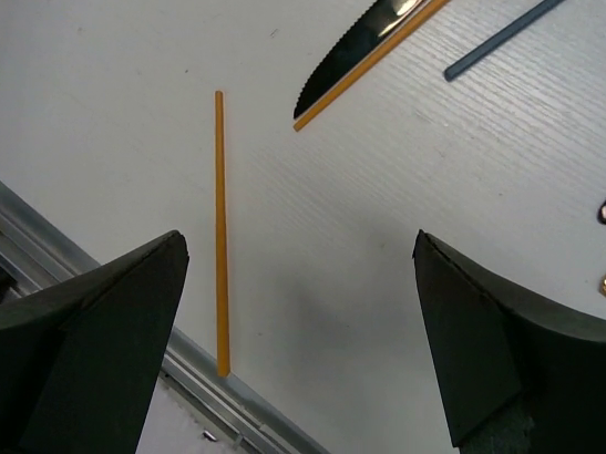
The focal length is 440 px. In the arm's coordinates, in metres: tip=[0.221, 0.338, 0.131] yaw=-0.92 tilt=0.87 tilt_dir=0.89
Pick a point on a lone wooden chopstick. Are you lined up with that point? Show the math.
Lone wooden chopstick: at (222, 233)
Spot straight below the gripper: (359, 213)
Error right in the picture ~ -0.089 m
Error up in the picture ~ -0.015 m
Picture right, in the arm's axes = (cos(yaw), sin(yaw)) = (cos(-0.92), sin(-0.92)) = (0.606, -0.796)
Picture up, in the arm's axes = (-sin(yaw), cos(yaw)) = (0.796, 0.606)
Move = error right * picture right + error up * picture up = -0.089 * (0.606, -0.796) + (-0.015) * (0.796, 0.606) = (-0.066, 0.062) m
New position = tip + move = (0.221, 0.338) + (-0.066, 0.062) = (0.155, 0.400) m
Distance to move = sqrt((-0.066)**2 + 0.062**2) = 0.091 m
Lined up (within 0.02 m)? 0.091 >= 0.02, so no
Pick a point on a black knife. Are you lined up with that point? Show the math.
Black knife: at (402, 3)
Spot straight below the gripper: (359, 213)
Error right in the picture ~ 0.024 m
Error up in the picture ~ 0.120 m
Picture right, in the arm's axes = (cos(yaw), sin(yaw)) = (cos(-0.92), sin(-0.92)) = (0.606, -0.796)
Picture up, in the arm's axes = (-sin(yaw), cos(yaw)) = (0.796, 0.606)
Move = error right * picture right + error up * picture up = 0.024 * (0.606, -0.796) + 0.120 * (0.796, 0.606) = (0.110, 0.054) m
New position = tip + move = (0.221, 0.338) + (0.110, 0.054) = (0.331, 0.392) m
Distance to move = sqrt(0.110**2 + 0.054**2) = 0.123 m
Lined up (within 0.02 m)? 0.123 >= 0.02, so no
